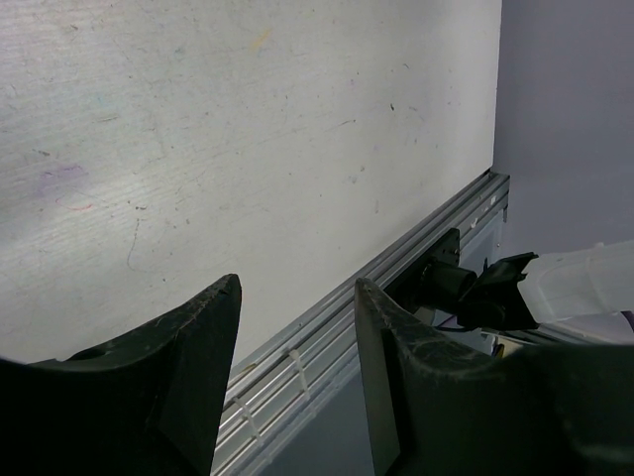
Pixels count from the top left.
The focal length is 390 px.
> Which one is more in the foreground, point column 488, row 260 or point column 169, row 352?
point column 169, row 352
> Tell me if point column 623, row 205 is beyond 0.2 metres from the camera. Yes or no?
yes
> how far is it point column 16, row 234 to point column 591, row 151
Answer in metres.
0.689
